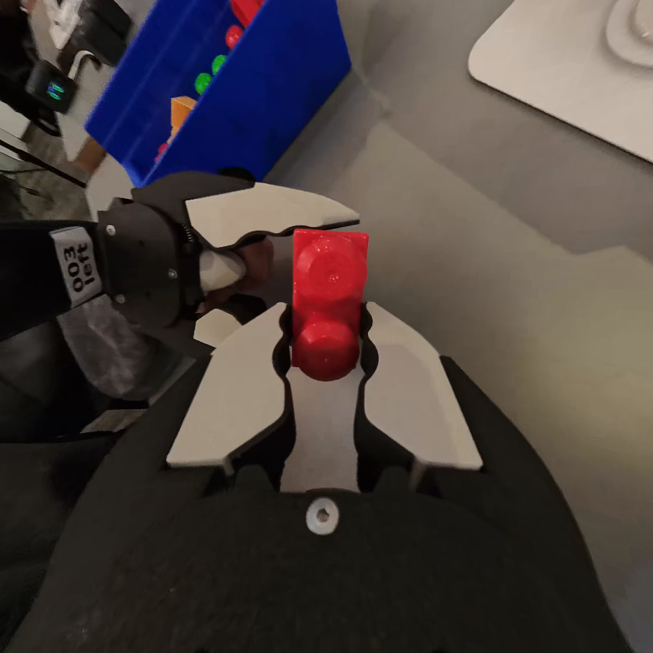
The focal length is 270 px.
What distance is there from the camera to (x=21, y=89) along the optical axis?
1.471 meters

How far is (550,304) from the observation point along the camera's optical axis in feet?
0.599

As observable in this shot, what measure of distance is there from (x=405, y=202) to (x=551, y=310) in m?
0.141

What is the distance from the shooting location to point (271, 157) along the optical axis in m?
0.317

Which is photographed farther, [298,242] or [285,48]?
[285,48]

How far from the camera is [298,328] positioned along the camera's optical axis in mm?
122

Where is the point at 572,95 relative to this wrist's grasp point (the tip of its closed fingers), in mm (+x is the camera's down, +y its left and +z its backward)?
(-155, -175, -51)

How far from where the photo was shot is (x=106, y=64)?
1.810 feet

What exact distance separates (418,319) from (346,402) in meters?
0.092

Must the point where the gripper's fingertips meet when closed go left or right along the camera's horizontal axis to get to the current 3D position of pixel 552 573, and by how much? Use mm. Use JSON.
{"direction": "right", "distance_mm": 38}

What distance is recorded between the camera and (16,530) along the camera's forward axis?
26.4 centimetres

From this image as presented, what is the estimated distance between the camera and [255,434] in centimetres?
6.7

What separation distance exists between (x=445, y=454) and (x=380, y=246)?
210 millimetres

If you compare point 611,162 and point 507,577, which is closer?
point 507,577

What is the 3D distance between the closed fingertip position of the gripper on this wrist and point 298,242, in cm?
4.1

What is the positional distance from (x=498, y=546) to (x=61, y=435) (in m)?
0.526

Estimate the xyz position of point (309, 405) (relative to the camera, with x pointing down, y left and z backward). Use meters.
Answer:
(0.072, 0.015, -0.250)

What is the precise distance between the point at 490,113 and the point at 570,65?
2.07 inches

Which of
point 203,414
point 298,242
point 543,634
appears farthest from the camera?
point 298,242

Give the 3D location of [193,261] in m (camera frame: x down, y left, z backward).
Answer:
(-0.040, 0.081, -0.167)

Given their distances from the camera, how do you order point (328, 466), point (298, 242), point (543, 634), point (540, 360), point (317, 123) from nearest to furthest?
point (543, 634) → point (298, 242) → point (540, 360) → point (328, 466) → point (317, 123)

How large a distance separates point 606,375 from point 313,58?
35.7 centimetres

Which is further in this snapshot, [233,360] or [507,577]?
[233,360]

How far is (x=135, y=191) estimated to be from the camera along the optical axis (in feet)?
0.497

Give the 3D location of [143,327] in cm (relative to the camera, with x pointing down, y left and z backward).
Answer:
(0.1, 11.8, -17.7)

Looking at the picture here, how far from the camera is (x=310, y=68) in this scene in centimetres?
27.1

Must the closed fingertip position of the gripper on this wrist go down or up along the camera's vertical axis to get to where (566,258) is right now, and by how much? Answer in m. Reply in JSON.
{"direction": "up", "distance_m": 0.036}
